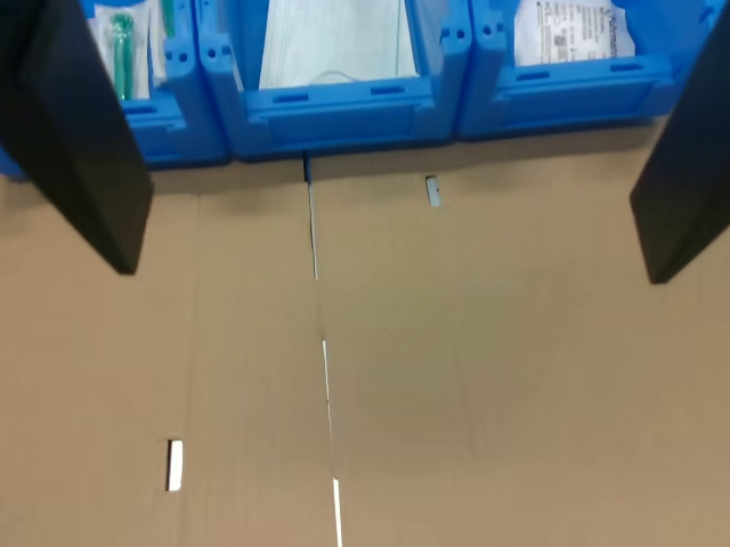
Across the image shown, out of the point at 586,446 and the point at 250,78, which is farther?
the point at 250,78

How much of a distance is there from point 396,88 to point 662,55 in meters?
0.170

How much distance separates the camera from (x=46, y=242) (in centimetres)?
44.2

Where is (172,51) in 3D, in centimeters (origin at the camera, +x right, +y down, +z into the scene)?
(-10.4, -11.7, 37.8)

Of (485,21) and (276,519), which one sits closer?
(276,519)

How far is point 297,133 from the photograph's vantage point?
0.447 meters

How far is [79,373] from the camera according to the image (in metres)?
0.394

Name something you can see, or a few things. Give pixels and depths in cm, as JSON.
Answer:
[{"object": "bins", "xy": [342, 86], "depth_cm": 43.4}, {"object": "pale mask", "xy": [335, 45], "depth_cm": 49.9}, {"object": "white packet", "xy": [572, 29], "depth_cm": 48.7}]

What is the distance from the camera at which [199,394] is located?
15.21 inches

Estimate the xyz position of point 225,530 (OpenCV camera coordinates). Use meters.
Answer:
(-0.070, 0.127, 0.347)

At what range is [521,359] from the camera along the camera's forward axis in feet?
1.305

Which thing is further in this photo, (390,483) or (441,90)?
(441,90)

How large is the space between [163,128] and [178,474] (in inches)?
7.91

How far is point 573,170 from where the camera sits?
47.5 cm

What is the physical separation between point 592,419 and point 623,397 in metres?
0.023

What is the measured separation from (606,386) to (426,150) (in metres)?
0.197

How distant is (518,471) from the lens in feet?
1.191

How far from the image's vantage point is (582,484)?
0.359 meters
